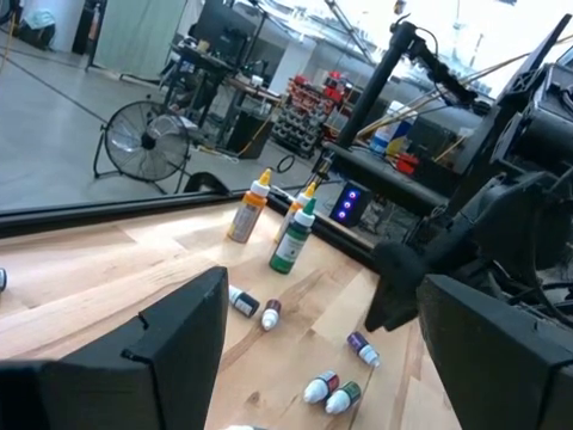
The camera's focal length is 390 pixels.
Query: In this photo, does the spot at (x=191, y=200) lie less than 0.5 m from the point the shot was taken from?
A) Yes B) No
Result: B) No
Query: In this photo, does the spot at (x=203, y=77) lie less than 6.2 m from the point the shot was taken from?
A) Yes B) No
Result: A) Yes
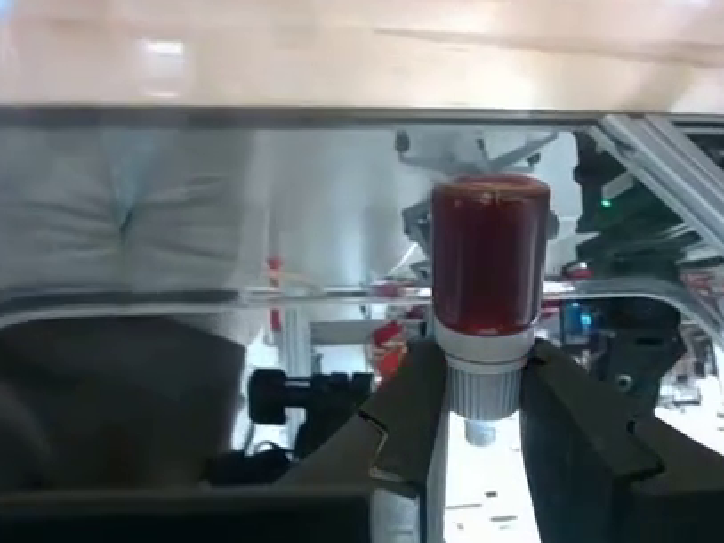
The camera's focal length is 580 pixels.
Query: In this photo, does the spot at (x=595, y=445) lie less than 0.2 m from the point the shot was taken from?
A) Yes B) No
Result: A) Yes
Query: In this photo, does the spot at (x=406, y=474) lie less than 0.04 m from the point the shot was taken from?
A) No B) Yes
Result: A) No
